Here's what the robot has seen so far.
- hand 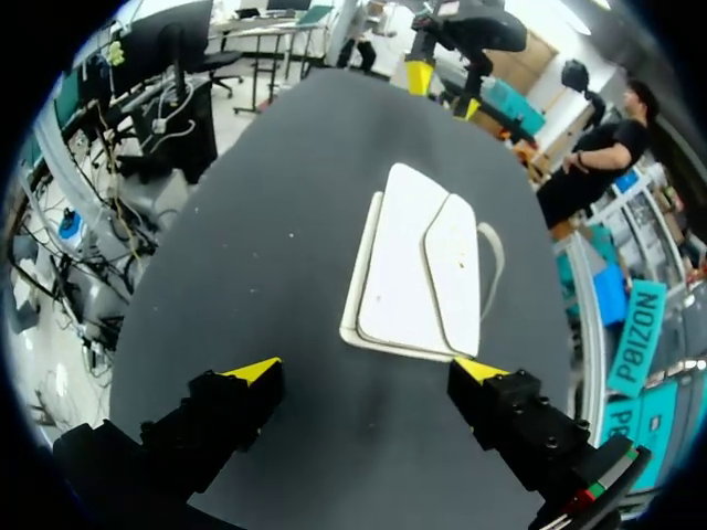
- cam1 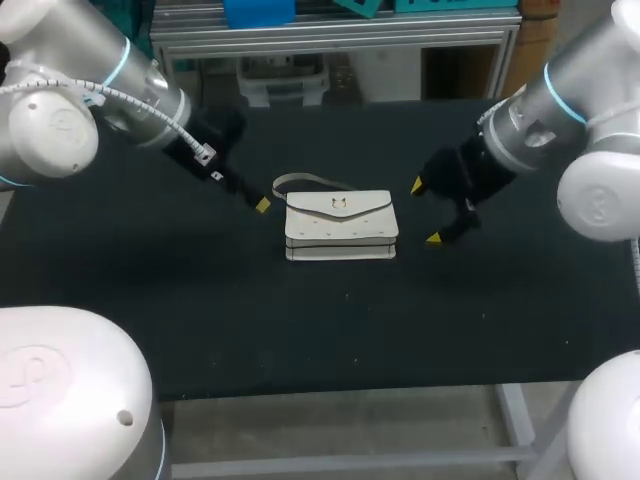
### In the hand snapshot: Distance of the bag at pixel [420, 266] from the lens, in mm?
211

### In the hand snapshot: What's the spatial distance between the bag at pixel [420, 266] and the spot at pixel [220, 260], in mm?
199

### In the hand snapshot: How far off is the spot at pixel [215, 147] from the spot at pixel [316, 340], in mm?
1477

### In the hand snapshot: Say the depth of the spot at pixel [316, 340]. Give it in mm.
209

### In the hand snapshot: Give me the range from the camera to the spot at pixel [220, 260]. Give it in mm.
207

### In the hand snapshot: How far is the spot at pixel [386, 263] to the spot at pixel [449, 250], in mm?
77

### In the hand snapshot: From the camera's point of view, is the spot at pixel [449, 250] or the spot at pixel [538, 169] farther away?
spot at pixel [538, 169]

